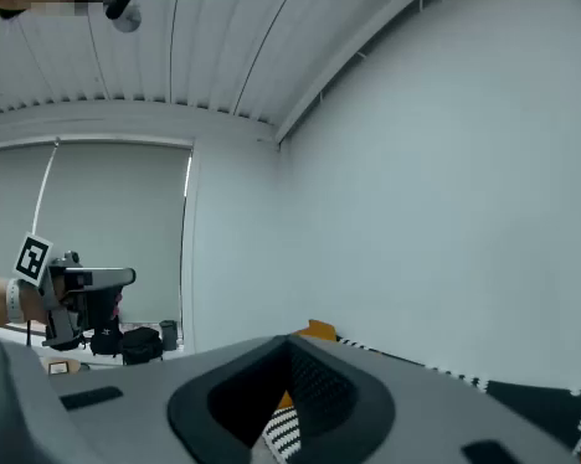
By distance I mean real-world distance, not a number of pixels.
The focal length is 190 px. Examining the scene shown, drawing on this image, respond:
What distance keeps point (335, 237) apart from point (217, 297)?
3.766 feet

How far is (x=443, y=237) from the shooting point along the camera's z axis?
0.685 metres

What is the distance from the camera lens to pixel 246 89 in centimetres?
157.8

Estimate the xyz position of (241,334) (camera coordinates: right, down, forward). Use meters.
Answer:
(-0.457, 0.954, 1.565)

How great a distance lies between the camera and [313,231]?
5.117 feet

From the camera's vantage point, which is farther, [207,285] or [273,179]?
[273,179]

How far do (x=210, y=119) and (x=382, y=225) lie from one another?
1.962m

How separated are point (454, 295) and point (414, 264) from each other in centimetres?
23.7

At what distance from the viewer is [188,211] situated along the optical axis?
1.610 metres

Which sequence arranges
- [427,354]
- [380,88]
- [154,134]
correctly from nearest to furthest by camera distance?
[427,354], [380,88], [154,134]

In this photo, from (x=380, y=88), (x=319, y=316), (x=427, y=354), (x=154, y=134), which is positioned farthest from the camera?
(x=154, y=134)

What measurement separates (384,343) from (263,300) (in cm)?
117.1

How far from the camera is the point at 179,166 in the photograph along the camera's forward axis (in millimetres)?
1773

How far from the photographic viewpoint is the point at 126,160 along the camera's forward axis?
59.98 inches

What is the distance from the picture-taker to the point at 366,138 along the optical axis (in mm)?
1118

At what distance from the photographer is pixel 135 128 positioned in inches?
59.94

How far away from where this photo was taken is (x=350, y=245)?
3.891 feet

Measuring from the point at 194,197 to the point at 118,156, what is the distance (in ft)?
3.361

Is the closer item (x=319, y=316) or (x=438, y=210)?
(x=438, y=210)

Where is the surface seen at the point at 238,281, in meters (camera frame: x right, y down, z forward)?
(-0.484, 0.458, 1.679)

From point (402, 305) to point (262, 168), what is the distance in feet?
6.102

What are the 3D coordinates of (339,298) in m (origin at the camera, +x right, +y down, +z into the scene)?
(0.339, 0.453, 1.216)
